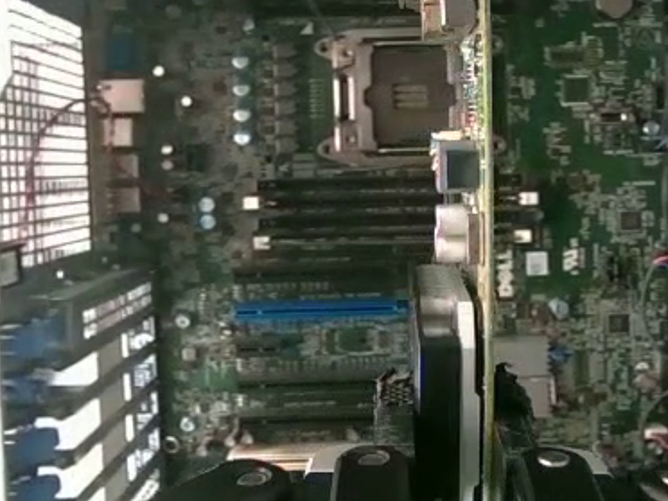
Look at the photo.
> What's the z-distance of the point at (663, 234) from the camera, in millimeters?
~380mm
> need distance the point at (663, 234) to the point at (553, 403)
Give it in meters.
~0.11m
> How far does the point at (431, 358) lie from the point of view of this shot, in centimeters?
~13cm
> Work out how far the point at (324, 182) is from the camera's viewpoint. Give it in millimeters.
~390mm
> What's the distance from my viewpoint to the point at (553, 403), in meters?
~0.39m
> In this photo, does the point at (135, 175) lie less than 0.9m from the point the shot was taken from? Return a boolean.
True
